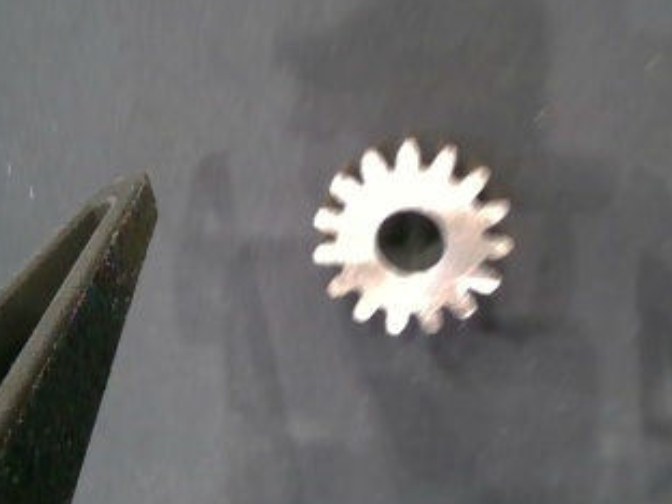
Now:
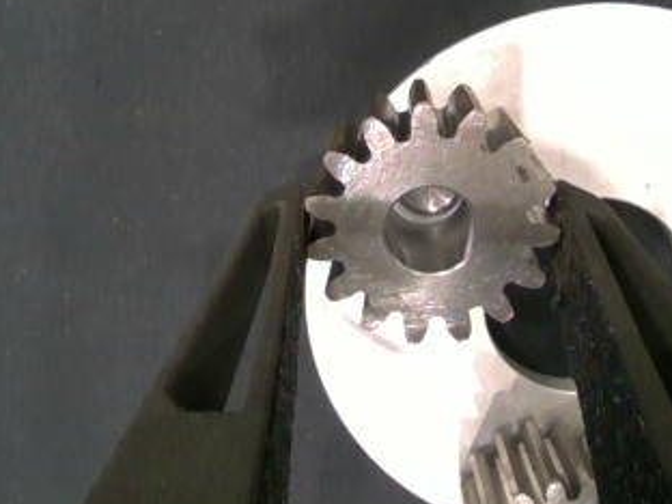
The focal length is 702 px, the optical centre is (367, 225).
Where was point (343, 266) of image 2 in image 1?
on the gripper
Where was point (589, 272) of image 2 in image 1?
on the gripper
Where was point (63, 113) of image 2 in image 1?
out of view
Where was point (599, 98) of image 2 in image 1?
out of view
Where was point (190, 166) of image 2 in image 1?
out of view
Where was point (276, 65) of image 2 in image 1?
out of view
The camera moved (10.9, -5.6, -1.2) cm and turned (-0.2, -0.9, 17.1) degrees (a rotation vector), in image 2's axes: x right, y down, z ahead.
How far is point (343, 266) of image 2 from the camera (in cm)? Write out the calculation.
In image 1: it moves with the camera, so can't triangulate
Depth by eye: about 11.8 cm
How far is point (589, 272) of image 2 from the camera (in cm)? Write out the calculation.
In image 1: it moves with the camera, so can't triangulate
Depth by eye: about 9.9 cm
